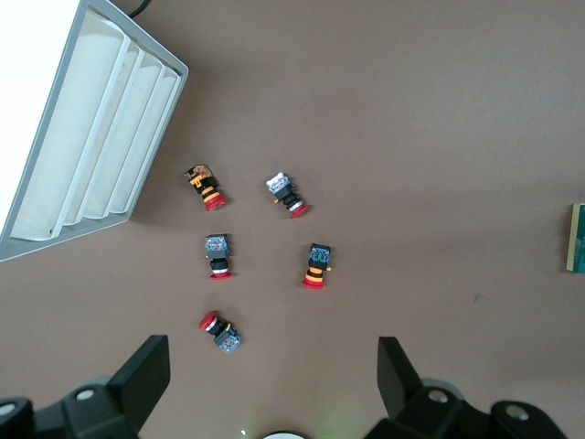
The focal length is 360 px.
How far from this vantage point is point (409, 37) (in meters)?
0.58

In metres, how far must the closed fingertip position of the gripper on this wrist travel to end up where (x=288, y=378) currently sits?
0.57

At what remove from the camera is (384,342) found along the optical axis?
0.454ft

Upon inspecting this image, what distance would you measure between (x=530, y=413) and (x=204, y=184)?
1.836ft

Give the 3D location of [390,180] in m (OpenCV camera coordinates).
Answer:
(0.166, -0.074, 0.617)

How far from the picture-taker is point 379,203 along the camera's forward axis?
0.62 metres

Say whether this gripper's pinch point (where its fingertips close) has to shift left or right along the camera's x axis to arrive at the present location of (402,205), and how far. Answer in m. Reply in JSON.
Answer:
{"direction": "right", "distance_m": 0.199}

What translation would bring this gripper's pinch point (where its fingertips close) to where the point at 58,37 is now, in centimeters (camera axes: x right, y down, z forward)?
(-20.5, -23.2, 15.6)

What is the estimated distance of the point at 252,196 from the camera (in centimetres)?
62.5

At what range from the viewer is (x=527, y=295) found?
64.9cm

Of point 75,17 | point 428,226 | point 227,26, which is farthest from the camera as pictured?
point 428,226

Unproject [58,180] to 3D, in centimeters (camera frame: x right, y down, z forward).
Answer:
(-27.4, -5.0, 40.7)

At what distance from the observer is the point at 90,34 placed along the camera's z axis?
35.5 centimetres

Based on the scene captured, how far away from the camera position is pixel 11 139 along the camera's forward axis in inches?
13.22

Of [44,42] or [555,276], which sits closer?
[44,42]

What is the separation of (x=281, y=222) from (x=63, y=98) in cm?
36.8

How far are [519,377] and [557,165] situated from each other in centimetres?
40.2

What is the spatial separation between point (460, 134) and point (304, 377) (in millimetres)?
527

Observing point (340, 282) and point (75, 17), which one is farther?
point (340, 282)

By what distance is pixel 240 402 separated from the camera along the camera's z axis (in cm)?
69.6

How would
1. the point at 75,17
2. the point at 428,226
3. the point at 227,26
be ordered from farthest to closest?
the point at 428,226
the point at 227,26
the point at 75,17

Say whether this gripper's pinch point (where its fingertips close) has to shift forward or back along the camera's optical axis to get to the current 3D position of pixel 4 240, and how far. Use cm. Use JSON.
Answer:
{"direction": "forward", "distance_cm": 19.4}

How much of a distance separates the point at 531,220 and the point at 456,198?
143 mm

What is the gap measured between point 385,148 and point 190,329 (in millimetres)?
488

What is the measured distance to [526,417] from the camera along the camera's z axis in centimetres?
9.2

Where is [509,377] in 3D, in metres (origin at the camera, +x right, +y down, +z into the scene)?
(0.413, 0.296, 0.677)

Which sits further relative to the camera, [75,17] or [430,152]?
[430,152]
